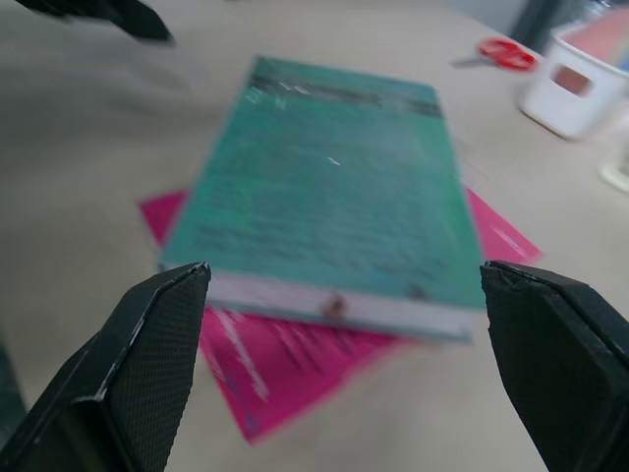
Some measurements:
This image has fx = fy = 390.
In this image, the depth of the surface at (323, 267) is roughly 180 millimeters.
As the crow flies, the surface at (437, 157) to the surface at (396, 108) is 60 millimeters.
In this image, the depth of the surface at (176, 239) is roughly 176 millimeters.
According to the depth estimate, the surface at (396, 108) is 292 millimeters from the camera.
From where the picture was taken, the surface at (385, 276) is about 181 millimeters away.
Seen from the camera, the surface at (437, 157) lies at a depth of 256 millimeters.
